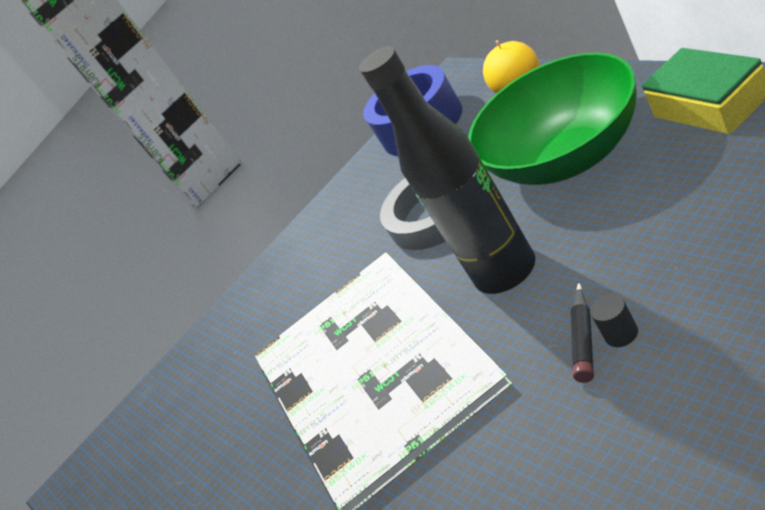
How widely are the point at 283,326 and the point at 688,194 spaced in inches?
16.02

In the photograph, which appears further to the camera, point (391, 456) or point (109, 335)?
point (109, 335)

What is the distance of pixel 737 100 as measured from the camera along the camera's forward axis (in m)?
0.752

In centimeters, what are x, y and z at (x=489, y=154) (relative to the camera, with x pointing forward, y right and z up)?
(87.4, 10.5, 9.8)

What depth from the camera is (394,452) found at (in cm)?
68.1

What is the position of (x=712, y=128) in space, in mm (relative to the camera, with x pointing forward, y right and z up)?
(775, 287, 110)

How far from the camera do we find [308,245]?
0.984 m

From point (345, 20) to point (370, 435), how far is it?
3092mm

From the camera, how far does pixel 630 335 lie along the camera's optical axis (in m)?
0.652

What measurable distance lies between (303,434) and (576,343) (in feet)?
0.798

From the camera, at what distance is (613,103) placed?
2.804ft

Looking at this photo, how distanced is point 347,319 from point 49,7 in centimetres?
217.3

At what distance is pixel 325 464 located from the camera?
27.90 inches

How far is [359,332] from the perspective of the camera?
80.8cm

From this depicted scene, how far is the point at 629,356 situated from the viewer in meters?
0.647

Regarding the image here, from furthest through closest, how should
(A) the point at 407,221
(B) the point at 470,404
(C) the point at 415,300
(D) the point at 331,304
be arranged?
(A) the point at 407,221 → (D) the point at 331,304 → (C) the point at 415,300 → (B) the point at 470,404

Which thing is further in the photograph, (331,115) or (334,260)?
(331,115)
